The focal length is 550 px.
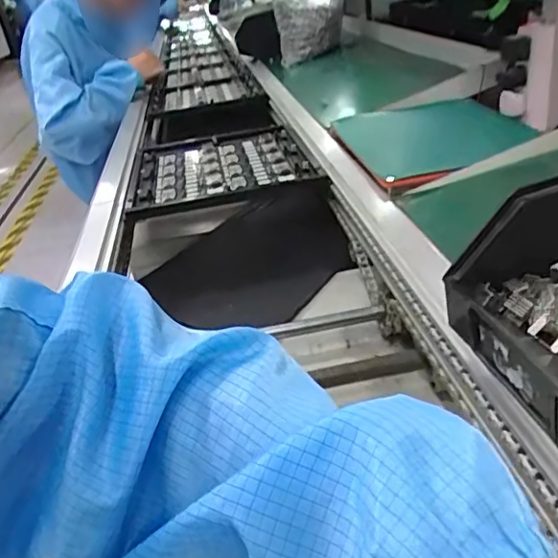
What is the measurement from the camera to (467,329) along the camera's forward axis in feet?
1.12

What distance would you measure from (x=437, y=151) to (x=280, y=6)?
889 millimetres

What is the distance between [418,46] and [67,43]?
862 mm

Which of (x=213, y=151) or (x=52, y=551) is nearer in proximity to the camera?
(x=52, y=551)

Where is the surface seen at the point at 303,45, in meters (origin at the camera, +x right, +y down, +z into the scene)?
(0.070, -0.667, 1.576)

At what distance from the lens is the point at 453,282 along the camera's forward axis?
35.9cm

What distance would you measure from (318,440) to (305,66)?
4.781 feet

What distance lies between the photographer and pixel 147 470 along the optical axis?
0.899ft

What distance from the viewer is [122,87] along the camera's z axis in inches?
55.03

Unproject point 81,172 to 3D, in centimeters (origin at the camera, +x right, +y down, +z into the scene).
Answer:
(-54.3, -29.3, 151.2)

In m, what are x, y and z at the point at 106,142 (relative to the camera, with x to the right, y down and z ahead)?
(-0.434, -0.345, 1.392)

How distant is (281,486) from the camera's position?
0.21 meters

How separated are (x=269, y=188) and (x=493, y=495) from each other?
0.60 m

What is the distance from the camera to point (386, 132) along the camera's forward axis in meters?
0.99

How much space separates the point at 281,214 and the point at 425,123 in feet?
0.99

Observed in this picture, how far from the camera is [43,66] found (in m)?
1.34

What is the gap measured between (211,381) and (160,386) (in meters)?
0.03

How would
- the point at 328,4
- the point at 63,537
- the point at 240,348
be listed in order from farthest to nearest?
the point at 328,4
the point at 240,348
the point at 63,537

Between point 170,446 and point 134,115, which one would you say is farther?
point 134,115

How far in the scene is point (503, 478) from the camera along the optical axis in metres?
0.20

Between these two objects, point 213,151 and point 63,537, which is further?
point 213,151

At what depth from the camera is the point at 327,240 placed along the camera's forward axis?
0.78 metres

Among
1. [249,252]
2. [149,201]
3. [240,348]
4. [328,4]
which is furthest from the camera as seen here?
[328,4]
